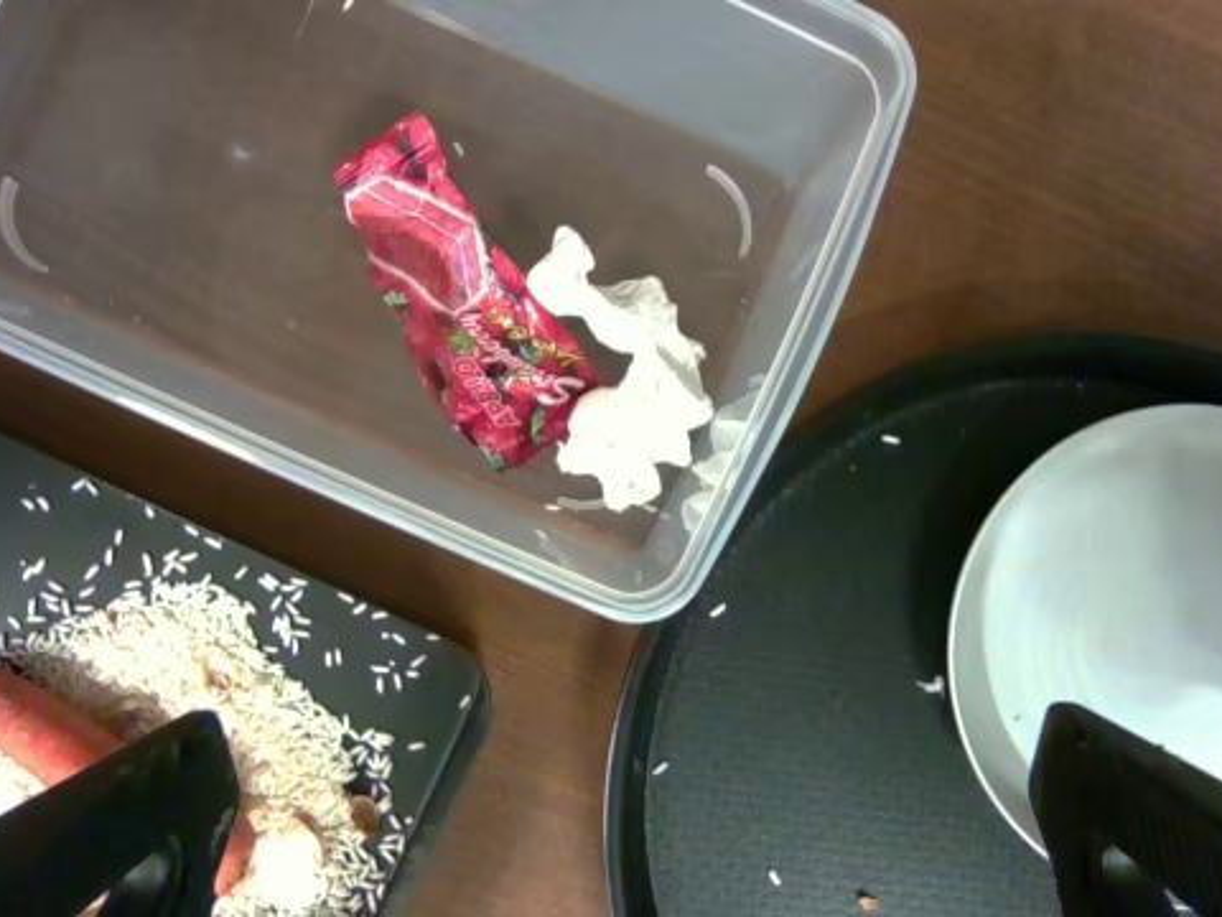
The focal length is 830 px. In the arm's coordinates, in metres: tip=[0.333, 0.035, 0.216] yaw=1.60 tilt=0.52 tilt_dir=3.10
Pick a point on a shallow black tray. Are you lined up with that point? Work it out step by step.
Shallow black tray: at (818, 788)
Where the gripper would land: (619, 617)
Offset right in the image ≈ 0.079 m
Offset up in the image ≈ -0.077 m
Image right, in the arm's axes = (cos(yaw), sin(yaw)) = (cos(1.60), sin(1.60)) = (-0.029, 1.000)
Image up, in the arm's axes = (-sin(yaw), cos(yaw)) = (-1.000, -0.029)
Move = offset right * image right + offset up * image up = 0.079 * (-0.029, 1.000) + (-0.077) * (-1.000, -0.029) = (0.075, 0.081) m
New position = tip + move = (0.333, 0.035) + (0.075, 0.081) = (0.408, 0.116) m
Distance to move = sqrt(0.075^2 + 0.081^2) = 0.110 m
Lined up (within 0.02 m)? 0.110 >= 0.02, so no
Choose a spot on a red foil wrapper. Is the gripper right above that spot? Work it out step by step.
Red foil wrapper: at (505, 370)
Where the gripper would land: (619, 617)
Offset right in the image ≈ -0.043 m
Offset up in the image ≈ 0.081 m
Image right, in the arm's axes = (cos(yaw), sin(yaw)) = (cos(1.60), sin(1.60)) = (-0.029, 1.000)
Image up, in the arm's axes = (-sin(yaw), cos(yaw)) = (-1.000, -0.029)
Move = offset right * image right + offset up * image up = -0.043 * (-0.029, 1.000) + 0.081 * (-1.000, -0.029) = (-0.080, -0.045) m
New position = tip + move = (0.333, 0.035) + (-0.080, -0.045) = (0.253, -0.010) m
Distance to move = sqrt((-0.080)^2 + (-0.045)^2) = 0.092 m
Lined up (within 0.02 m)? 0.092 >= 0.02, so no
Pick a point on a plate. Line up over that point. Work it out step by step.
Plate: at (1195, 589)
Where the gripper would land: (619, 617)
Offset right in the image ≈ 0.230 m
Offset up in the image ≈ -0.002 m
Image right, in the arm's axes = (cos(yaw), sin(yaw)) = (cos(1.60), sin(1.60)) = (-0.029, 1.000)
Image up, in the arm's axes = (-sin(yaw), cos(yaw)) = (-1.000, -0.029)
Move = offset right * image right + offset up * image up = 0.230 * (-0.029, 1.000) + (-0.002) * (-1.000, -0.029) = (-0.005, 0.230) m
New position = tip + move = (0.333, 0.035) + (-0.005, 0.230) = (0.328, 0.265) m
Distance to move = sqrt((-0.005)^2 + 0.230^2) = 0.230 m
Lined up to begin with (within 0.02 m)? 0.230 >= 0.02, so no
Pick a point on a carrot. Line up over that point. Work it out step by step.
Carrot: at (47, 737)
Where the gripper would land: (619, 617)
Offset right in the image ≈ -0.201 m
Offset up in the image ≈ -0.052 m
Image right, in the arm's axes = (cos(yaw), sin(yaw)) = (cos(1.60), sin(1.60)) = (-0.029, 1.000)
Image up, in the arm's axes = (-sin(yaw), cos(yaw)) = (-1.000, -0.029)
Move = offset right * image right + offset up * image up = -0.201 * (-0.029, 1.000) + (-0.052) * (-1.000, -0.029) = (0.058, -0.199) m
New position = tip + move = (0.333, 0.035) + (0.058, -0.199) = (0.391, -0.164) m
Distance to move = sqrt(0.058^2 + (-0.199)^2) = 0.207 m
Lined up to begin with (within 0.02 m)? 0.207 >= 0.02, so no
